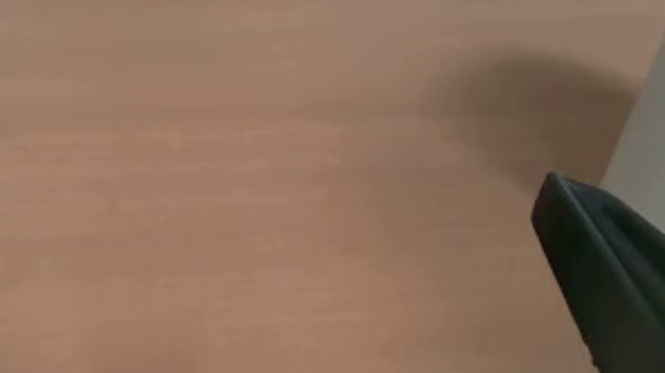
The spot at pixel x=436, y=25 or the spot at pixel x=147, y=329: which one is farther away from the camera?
spot at pixel x=436, y=25
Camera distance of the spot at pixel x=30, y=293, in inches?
15.2
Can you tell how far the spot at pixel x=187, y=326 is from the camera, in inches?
15.0
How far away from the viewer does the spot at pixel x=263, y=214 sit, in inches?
18.0
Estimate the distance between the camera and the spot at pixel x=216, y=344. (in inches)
14.7
